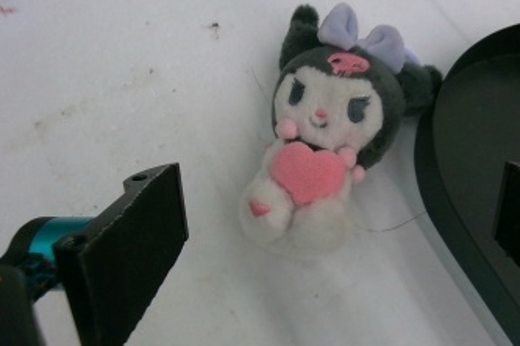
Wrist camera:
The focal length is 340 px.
The pink heart at (x=308, y=172) is roughly 23 mm across.
The 3D distance between the pink heart at (x=308, y=172) and the plush toy at (x=355, y=81) comes to 45 mm.
